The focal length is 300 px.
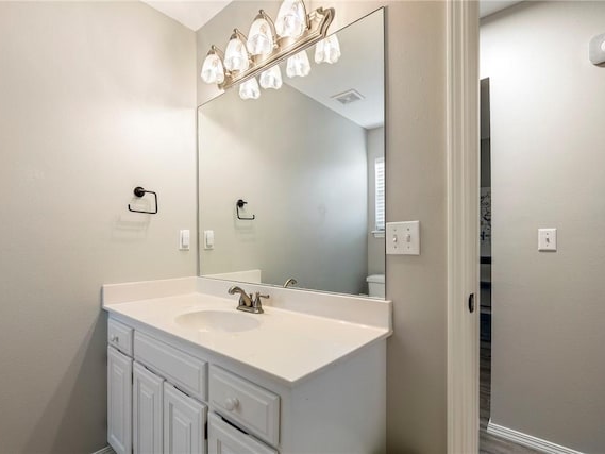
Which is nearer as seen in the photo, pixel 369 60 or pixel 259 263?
pixel 369 60

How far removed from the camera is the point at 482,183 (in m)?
2.72

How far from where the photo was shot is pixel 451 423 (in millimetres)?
994

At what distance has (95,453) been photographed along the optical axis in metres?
1.45

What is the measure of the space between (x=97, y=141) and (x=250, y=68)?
0.87m

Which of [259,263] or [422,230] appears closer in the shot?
[422,230]

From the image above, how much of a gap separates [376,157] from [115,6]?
62.4 inches

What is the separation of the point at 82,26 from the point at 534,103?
7.64 ft

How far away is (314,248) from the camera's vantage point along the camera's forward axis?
1.44 meters

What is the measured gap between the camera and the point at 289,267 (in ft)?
4.88

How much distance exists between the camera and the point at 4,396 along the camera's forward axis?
121 cm

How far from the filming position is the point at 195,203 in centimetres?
191

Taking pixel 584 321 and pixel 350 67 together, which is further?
pixel 584 321

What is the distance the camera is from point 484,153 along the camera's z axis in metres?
2.66

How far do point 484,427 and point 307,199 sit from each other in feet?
5.53

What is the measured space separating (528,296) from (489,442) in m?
0.83

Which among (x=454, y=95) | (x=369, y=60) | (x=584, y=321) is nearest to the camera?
(x=454, y=95)

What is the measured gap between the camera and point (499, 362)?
1.76 metres

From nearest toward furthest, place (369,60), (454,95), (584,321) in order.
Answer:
1. (454,95)
2. (369,60)
3. (584,321)

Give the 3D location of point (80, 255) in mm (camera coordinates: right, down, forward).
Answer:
(-1066, 138, 1415)

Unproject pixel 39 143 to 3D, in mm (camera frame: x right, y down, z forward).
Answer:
(-1167, -373, 1305)

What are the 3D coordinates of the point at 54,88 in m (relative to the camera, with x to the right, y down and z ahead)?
(-1.14, -0.63, 1.35)

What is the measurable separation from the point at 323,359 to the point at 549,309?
1452 mm
